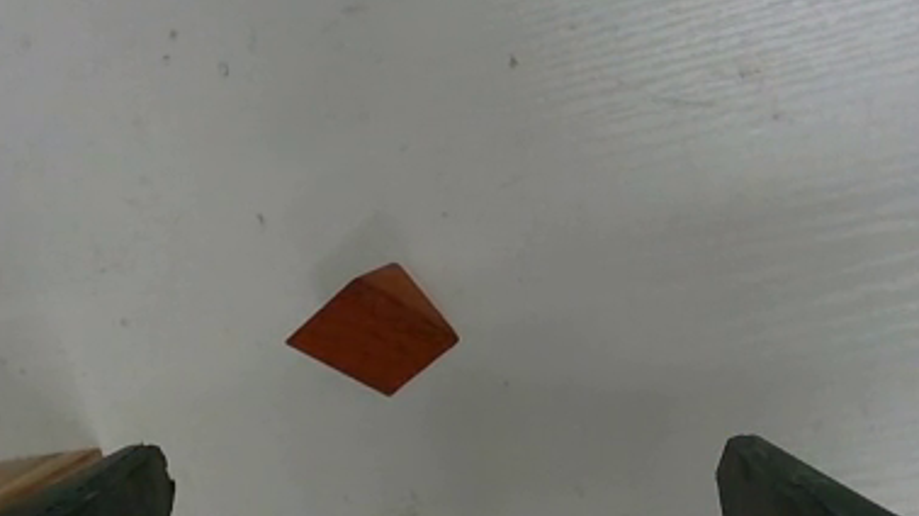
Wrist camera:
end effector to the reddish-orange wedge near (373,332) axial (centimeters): 9
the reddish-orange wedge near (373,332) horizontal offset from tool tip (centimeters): 2 to the left
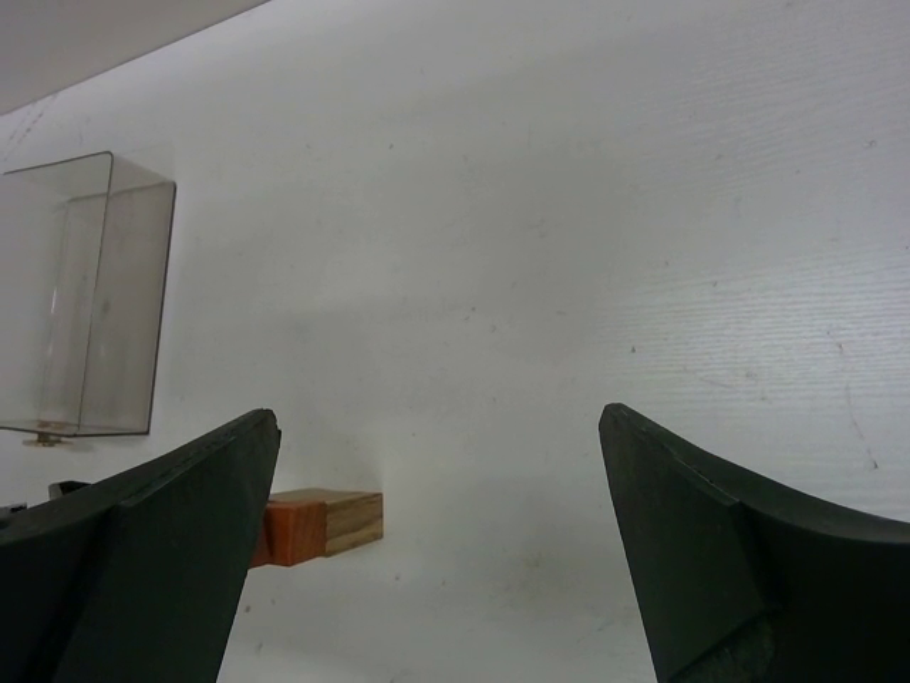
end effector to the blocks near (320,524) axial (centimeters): 4
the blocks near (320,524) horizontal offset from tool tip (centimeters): 7 to the left
